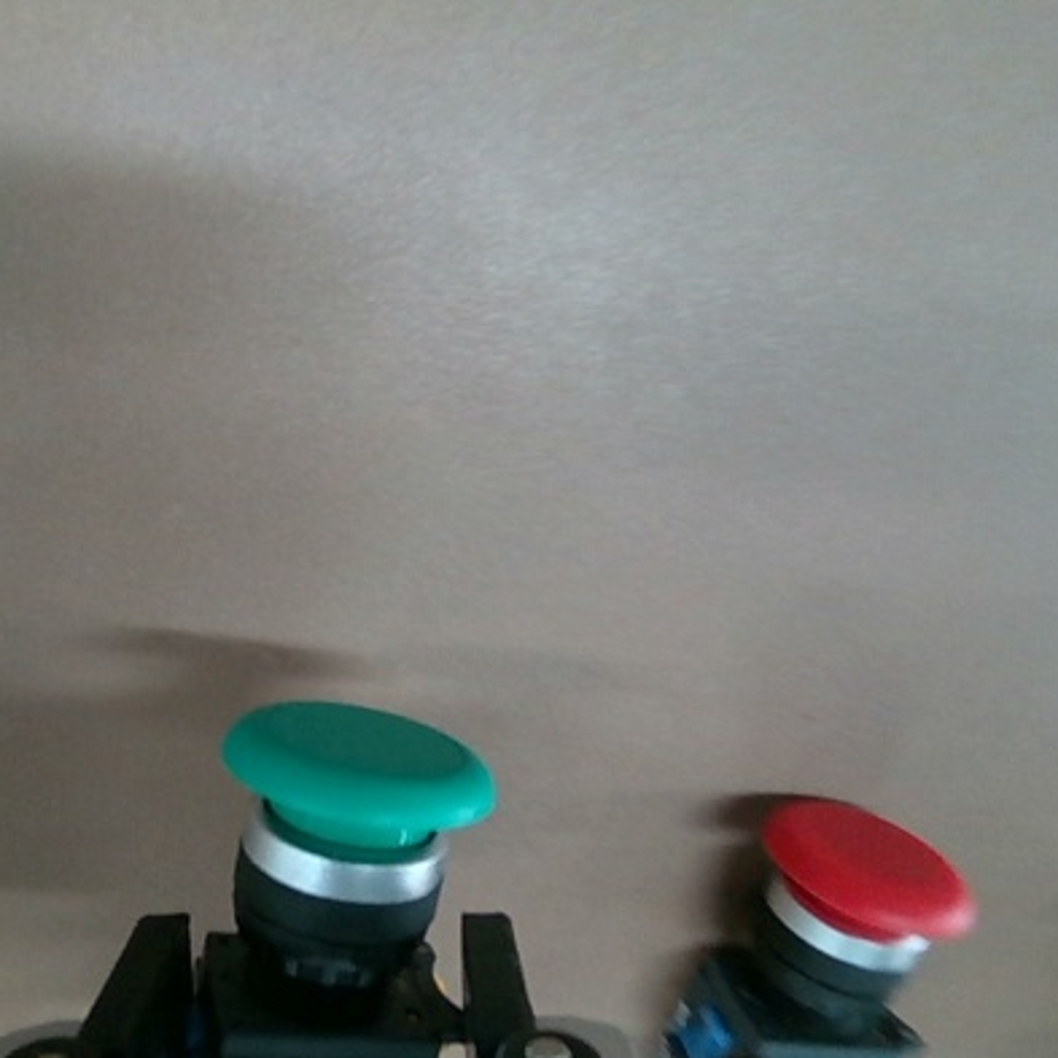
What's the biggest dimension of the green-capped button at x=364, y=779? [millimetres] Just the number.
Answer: 35
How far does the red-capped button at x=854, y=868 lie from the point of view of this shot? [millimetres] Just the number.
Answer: 190
